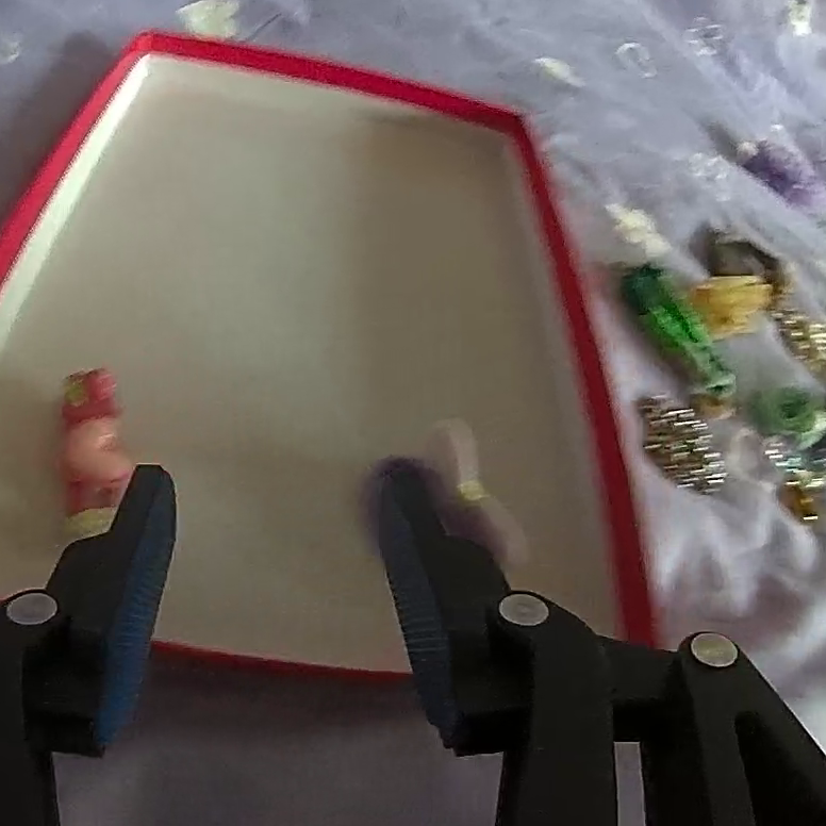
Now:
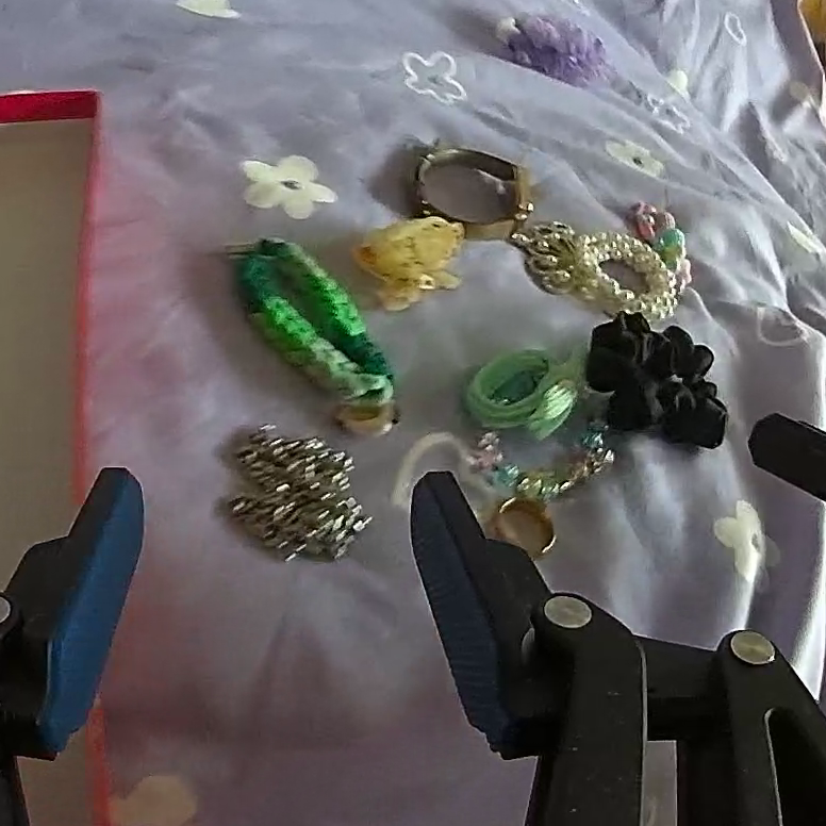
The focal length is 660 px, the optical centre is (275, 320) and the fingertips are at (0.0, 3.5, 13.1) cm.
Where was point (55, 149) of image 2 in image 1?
[464, 148]
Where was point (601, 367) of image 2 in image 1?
out of view
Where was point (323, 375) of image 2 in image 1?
[690, 368]
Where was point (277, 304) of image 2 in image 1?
[660, 312]
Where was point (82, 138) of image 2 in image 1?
[501, 148]
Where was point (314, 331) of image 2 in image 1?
[685, 336]
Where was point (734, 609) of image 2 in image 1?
out of view
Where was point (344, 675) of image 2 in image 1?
[725, 571]
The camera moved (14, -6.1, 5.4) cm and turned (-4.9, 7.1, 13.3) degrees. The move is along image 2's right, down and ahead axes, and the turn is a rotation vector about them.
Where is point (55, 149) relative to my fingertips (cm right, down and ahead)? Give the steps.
In image 1: (464, 148)
Lens distortion: too large to triangulate
Depth by eye ≈ 27.8 cm
Right of the camera ≈ -9.9 cm
Down from the camera ≈ -7.7 cm
Offset = (right, down, depth) − fingertips = (-9.9, -7.7, 27.8) − (0.0, 3.5, 13.1) = (-9.9, -11.2, 14.7) cm
Between the fingers? no
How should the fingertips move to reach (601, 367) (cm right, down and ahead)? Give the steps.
In image 1: out of view, so can't triangulate
Depth by eye ≈ 22.8 cm
Right of the camera ≈ 12.4 cm
Down from the camera ≈ 1.8 cm
Offset = (right, down, depth) − fingertips = (12.4, 1.8, 22.8) − (0.0, 3.5, 13.1) = (12.4, -1.7, 9.7) cm
Between the fingers? no
